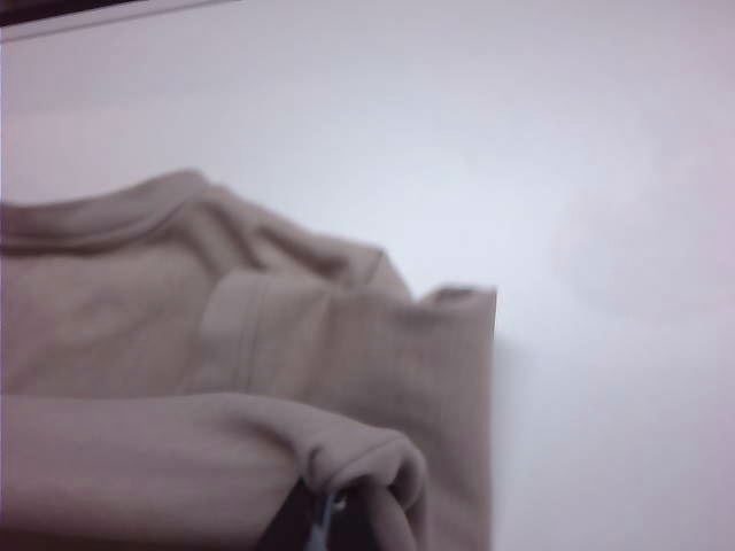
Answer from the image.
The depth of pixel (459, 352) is 20.4 cm.
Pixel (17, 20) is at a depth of 38.8 cm.
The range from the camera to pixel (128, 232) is 27.9 cm.
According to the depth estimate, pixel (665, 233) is 21.0 cm from the camera.
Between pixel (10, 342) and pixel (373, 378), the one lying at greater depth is pixel (10, 342).
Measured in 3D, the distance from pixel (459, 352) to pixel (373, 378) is 3.6 cm.
